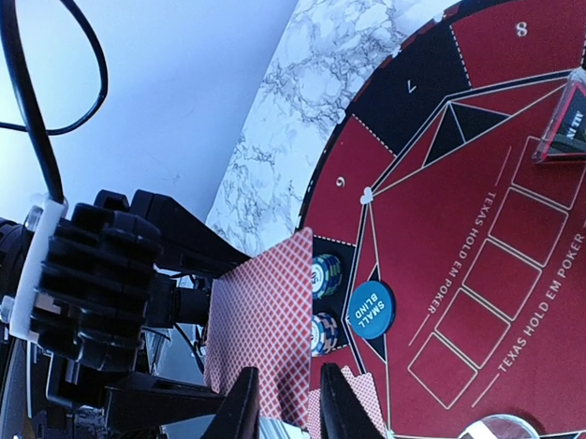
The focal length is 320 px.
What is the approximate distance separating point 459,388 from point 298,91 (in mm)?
415

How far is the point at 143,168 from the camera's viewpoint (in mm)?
598

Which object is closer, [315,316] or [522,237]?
[522,237]

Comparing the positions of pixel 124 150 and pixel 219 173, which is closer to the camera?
pixel 124 150

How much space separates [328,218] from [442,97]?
0.534 feet

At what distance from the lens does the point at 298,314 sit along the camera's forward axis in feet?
0.32

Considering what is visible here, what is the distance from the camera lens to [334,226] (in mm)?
319

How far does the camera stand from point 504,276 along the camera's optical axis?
0.17 meters

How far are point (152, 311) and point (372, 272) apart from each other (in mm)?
350

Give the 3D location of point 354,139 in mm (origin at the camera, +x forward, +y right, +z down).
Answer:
(320, 63, -82)

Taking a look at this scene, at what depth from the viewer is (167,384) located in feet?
0.43

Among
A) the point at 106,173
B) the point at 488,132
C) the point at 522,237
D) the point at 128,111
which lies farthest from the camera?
the point at 106,173

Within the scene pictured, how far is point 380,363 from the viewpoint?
0.766 feet

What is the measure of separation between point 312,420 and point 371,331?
0.389ft

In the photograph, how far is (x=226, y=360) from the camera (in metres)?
0.14

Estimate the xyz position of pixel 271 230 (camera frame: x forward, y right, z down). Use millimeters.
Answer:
(427, -29, 15)

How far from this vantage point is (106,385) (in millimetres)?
108

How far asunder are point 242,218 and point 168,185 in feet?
0.76

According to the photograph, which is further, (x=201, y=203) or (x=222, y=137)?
(x=201, y=203)

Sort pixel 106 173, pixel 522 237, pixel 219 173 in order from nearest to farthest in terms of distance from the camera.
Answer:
pixel 522 237 < pixel 106 173 < pixel 219 173

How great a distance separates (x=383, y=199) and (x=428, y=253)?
6.8cm

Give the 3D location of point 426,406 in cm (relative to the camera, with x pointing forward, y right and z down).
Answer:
(19.0, 9.5, 13.3)

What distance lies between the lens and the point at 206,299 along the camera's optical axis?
520 mm
